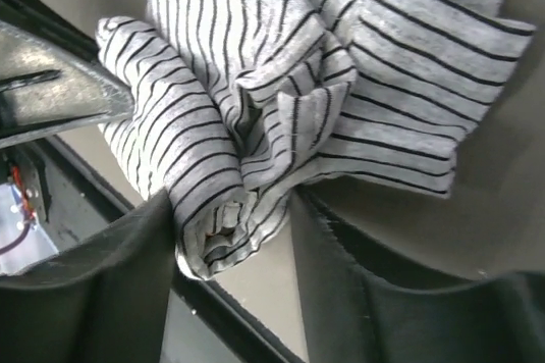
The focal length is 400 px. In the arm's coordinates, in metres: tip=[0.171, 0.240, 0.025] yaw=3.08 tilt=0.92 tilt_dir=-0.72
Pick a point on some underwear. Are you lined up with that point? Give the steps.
Underwear: at (225, 195)
Spot straight below the gripper: (267, 176)
Gap right in the image ≈ 0.016 m (as if seen from straight overhead; perspective puts the point's pixel left of the landing spot)
Gap up in the image ≈ 0.012 m (as if seen from straight overhead; perspective puts the point's pixel below the landing spot)
Image right, in the arm's axes = (cos(yaw), sin(yaw)) = (cos(3.08), sin(3.08)) = (-0.998, 0.062)
Image up, in the arm's axes = (-sin(yaw), cos(yaw)) = (-0.062, -0.998)
Move = gap right · image right + gap up · image up = 0.016 · (-0.998, 0.062) + 0.012 · (-0.062, -0.998) = (-0.017, -0.011) m
Target = tip + move = (0.171, 0.240) + (-0.017, -0.011) = (0.154, 0.229) m
Length of the move = √((-0.017)² + (-0.011)²) = 0.02025 m
Lined up (within 0.02 m)? 0.02025 ≥ 0.02, so no
